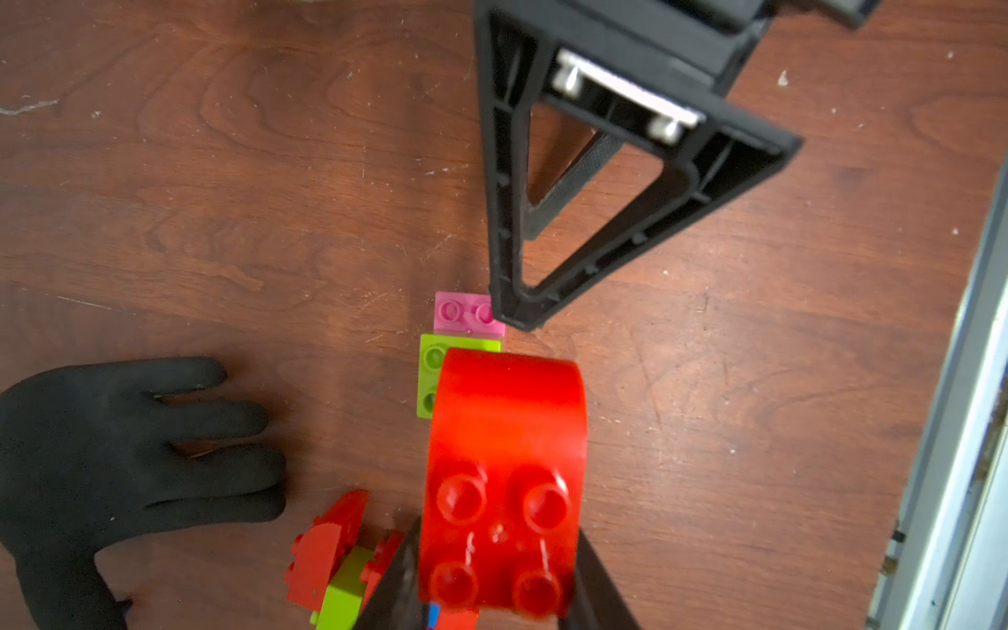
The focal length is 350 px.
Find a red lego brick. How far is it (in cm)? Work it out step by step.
Pixel: (502, 479)
Edge pixels: (426, 484), (581, 499)
Span in pixels = sqrt((581 - 426)**2 + (499 - 484)**2) = 156 px
Physical span ~ 3.1 cm
Distance from the camera = focal length * physical span / span in pixels = 350 * 3.1 / 156 = 7.0 cm
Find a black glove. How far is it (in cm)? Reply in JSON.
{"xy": [108, 464], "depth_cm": 19.2}
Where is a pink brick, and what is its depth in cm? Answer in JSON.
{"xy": [469, 313], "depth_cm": 16.0}
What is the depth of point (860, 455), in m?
0.185
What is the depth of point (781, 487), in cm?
19.0
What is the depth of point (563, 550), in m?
0.070
